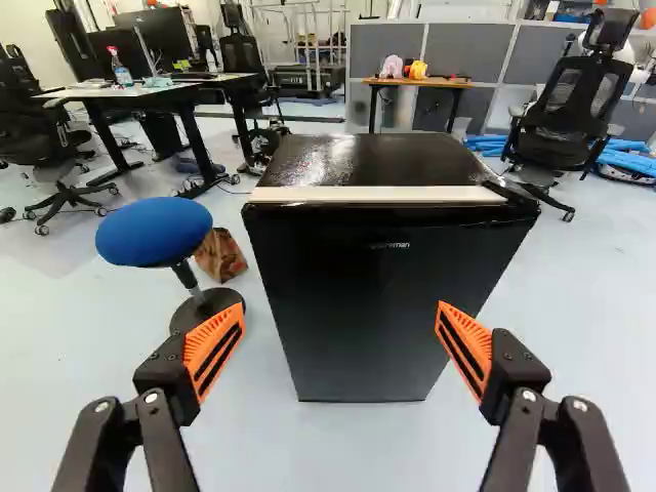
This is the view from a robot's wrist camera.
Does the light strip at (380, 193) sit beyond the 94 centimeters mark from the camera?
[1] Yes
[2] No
2
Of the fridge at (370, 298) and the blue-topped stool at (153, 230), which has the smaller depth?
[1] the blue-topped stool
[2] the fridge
2
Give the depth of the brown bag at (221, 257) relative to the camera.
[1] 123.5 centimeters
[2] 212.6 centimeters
1
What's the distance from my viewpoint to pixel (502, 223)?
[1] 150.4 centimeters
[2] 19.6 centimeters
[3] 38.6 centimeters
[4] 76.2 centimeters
3
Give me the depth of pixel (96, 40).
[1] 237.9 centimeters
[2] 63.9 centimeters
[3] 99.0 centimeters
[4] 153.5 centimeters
4
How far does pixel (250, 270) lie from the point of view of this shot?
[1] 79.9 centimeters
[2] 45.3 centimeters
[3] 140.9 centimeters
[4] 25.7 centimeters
3
